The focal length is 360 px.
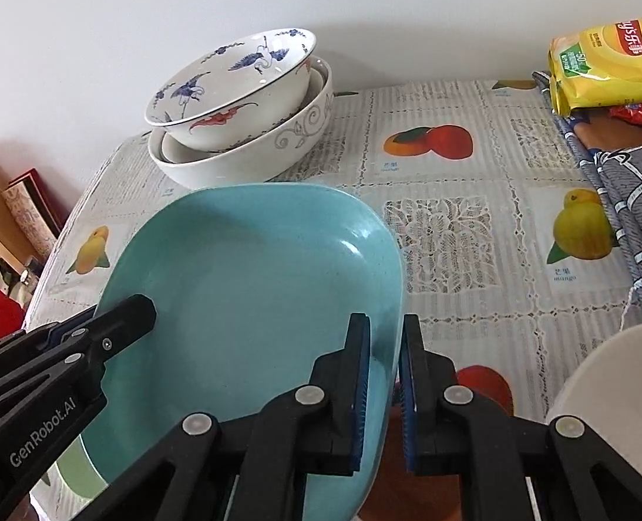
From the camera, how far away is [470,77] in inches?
14.34

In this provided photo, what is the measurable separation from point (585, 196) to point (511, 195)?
0.06 meters

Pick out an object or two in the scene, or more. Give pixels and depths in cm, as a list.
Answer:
- brown dish (411,497): 14.6 cm

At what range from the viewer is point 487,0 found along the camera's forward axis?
0.29 m

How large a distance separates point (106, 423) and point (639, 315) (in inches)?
12.31

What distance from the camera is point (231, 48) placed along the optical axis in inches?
14.03

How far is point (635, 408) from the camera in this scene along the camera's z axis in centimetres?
12.7

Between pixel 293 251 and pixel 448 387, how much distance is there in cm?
10.2

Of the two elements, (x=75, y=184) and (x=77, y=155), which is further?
(x=75, y=184)

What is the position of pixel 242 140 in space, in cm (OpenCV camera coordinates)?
(-6.9, -9.9, 29.1)

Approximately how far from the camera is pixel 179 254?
17.9cm

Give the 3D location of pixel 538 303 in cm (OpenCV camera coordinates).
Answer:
(13.6, 3.0, 20.0)

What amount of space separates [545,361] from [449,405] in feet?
0.49

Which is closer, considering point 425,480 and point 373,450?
point 373,450

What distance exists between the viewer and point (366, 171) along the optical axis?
307mm

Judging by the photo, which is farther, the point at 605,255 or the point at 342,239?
the point at 605,255

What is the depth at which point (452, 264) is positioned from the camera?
9.28 inches

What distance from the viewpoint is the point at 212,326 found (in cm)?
16.6
